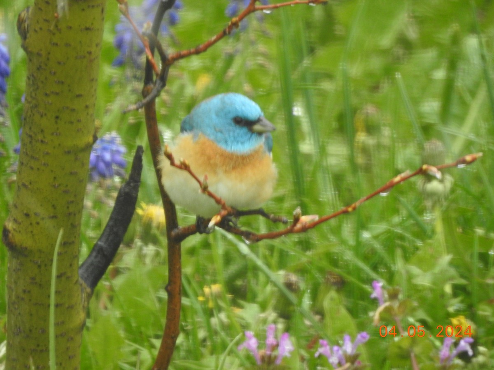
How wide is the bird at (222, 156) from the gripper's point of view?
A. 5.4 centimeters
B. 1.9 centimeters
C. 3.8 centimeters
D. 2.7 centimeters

A. 5.4 centimeters

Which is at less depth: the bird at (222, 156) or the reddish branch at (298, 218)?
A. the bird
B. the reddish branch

B. the reddish branch

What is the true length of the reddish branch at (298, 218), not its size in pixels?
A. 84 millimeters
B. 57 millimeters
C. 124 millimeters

C. 124 millimeters

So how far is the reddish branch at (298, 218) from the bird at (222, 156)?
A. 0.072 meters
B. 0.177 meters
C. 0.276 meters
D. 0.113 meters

D. 0.113 meters

